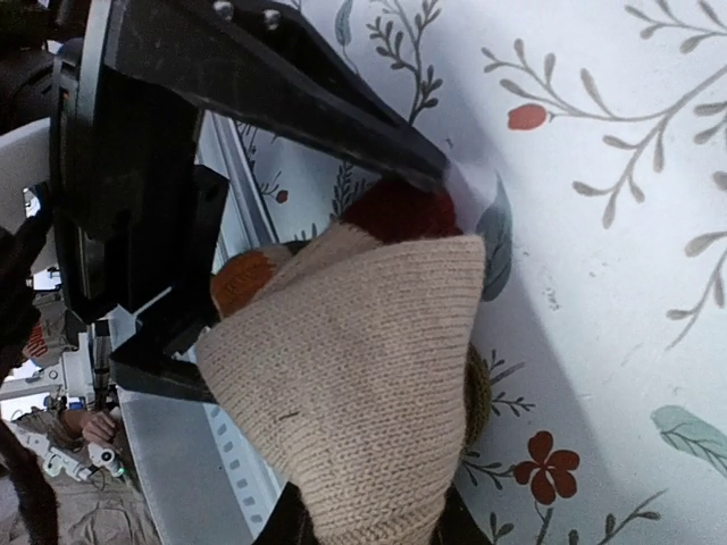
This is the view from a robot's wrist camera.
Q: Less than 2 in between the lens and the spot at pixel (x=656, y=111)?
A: no
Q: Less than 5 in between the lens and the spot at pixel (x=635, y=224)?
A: yes
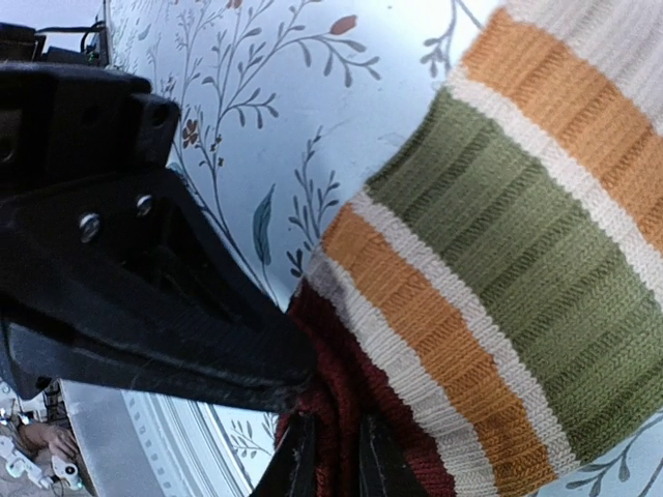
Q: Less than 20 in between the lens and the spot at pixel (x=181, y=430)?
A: yes
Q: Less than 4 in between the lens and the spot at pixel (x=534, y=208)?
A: yes
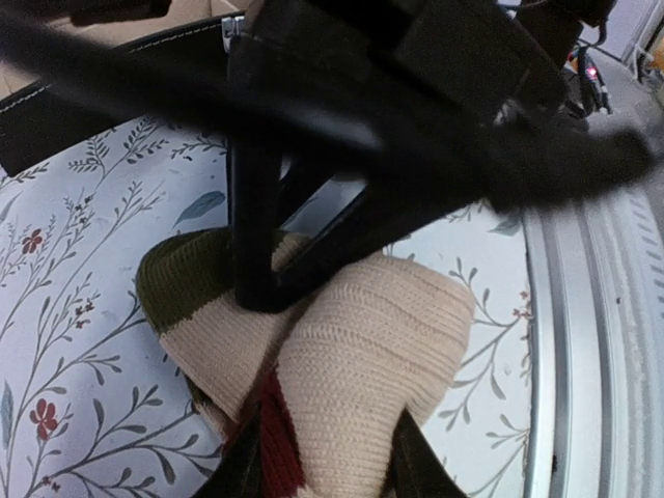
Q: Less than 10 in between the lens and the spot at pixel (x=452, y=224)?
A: yes
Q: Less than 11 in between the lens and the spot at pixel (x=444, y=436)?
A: yes
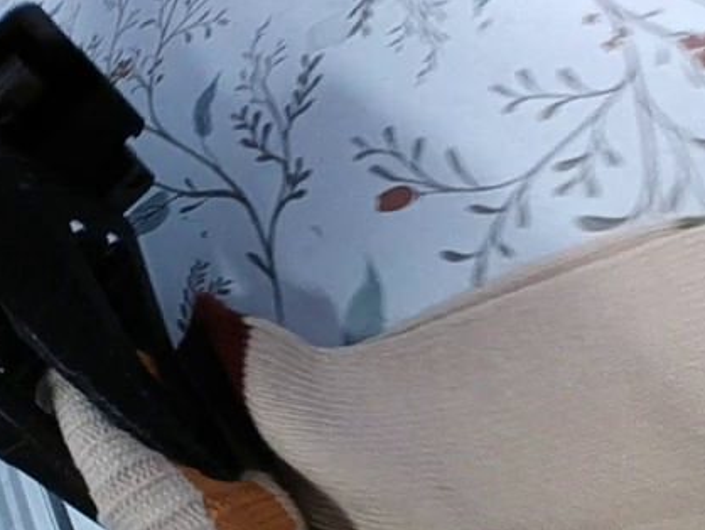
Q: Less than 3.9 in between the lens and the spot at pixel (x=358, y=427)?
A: no
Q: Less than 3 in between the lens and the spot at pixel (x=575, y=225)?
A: no
